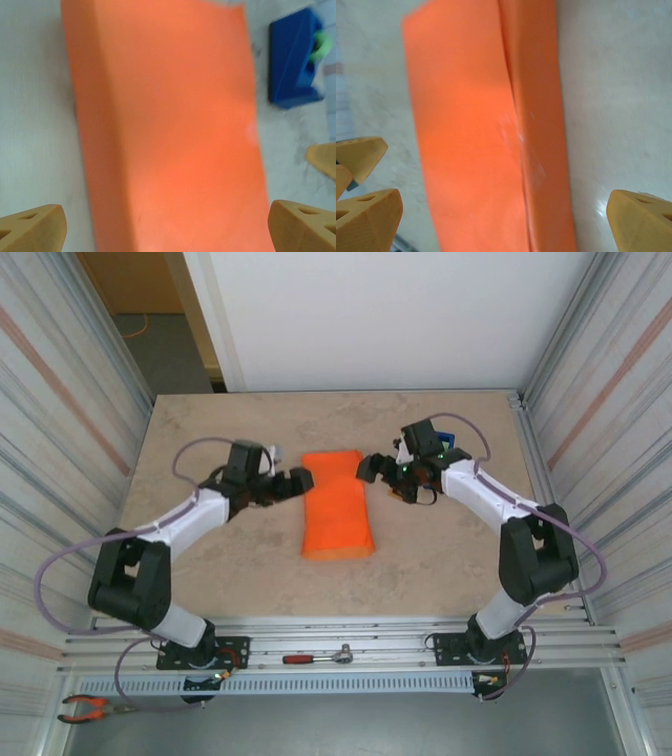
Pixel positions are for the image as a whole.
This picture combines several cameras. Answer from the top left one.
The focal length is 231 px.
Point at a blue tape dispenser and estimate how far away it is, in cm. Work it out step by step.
Pixel: (295, 65)
Edges: (298, 106), (300, 10)
Size in the image = √((300 − 298)² + (106 − 10)²) = 96 px
True size ≈ 15.4 cm
Distance = focal length × true size ÷ size in the image = 231 × 15.4 ÷ 96 = 37.1 cm
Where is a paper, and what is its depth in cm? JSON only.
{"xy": [165, 136], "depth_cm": 15.4}
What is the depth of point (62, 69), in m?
0.183
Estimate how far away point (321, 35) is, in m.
0.360
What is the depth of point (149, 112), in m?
0.149
